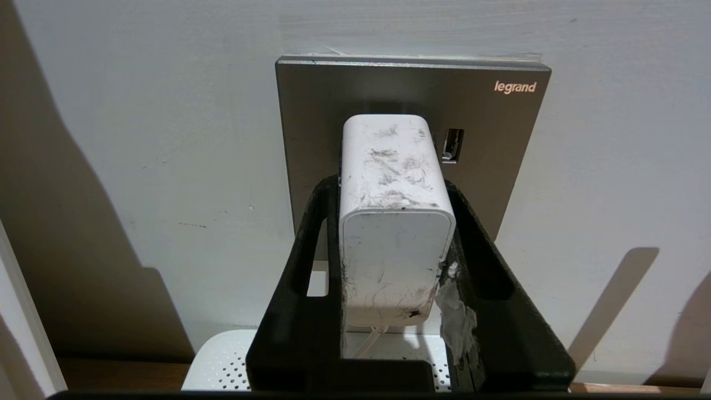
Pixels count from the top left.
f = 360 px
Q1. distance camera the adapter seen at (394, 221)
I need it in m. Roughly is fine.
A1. Approximately 0.09 metres.

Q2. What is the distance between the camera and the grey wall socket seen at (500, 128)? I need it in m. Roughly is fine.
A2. Approximately 0.13 metres.

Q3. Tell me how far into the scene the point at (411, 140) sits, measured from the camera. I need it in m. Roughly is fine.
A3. Approximately 0.11 metres.

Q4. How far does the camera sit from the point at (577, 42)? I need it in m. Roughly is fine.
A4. Approximately 0.12 metres.

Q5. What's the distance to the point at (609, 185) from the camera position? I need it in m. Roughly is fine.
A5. Approximately 0.15 metres.

